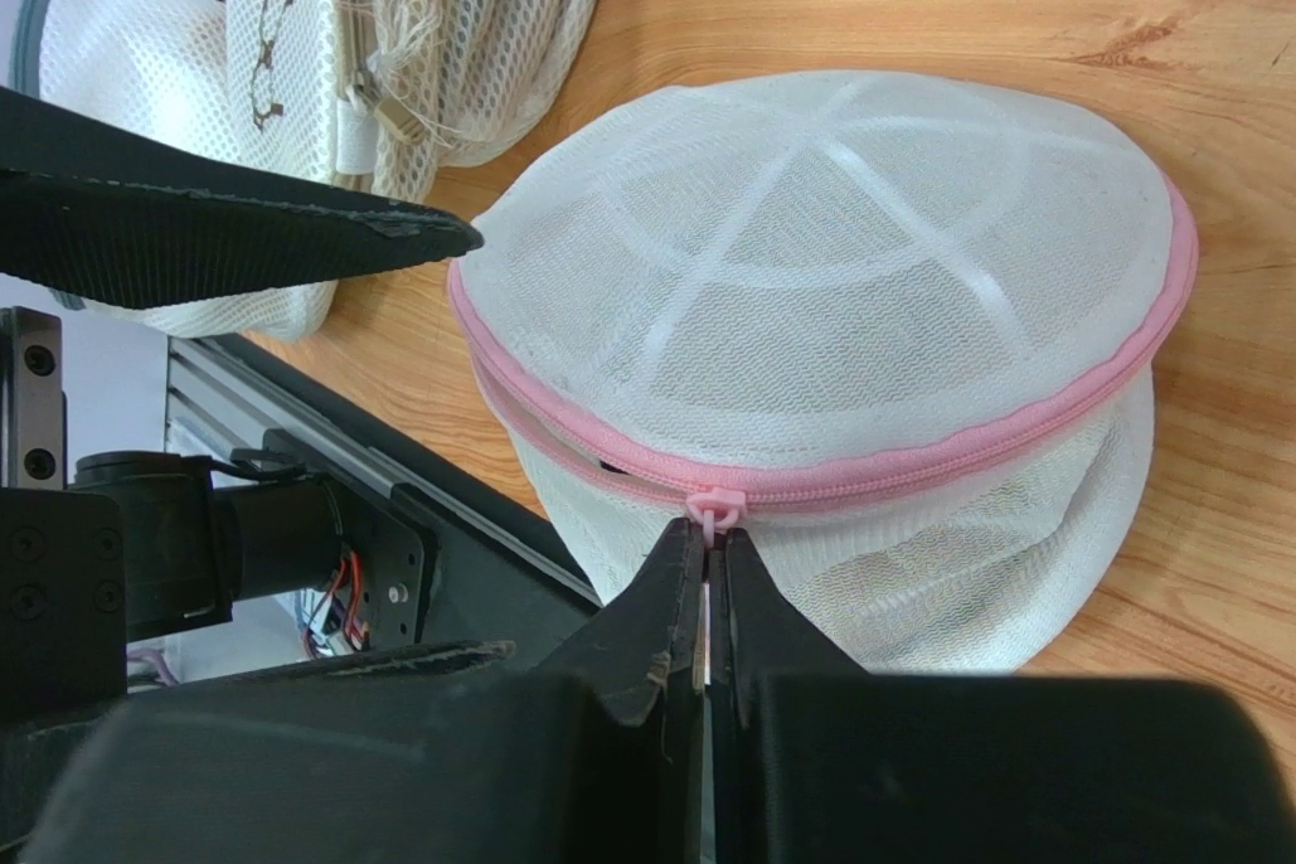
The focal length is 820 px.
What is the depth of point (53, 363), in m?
0.16
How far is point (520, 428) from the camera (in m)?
0.17
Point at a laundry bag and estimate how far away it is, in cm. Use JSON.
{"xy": [821, 287], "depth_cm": 15.4}
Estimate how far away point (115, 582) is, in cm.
15.6
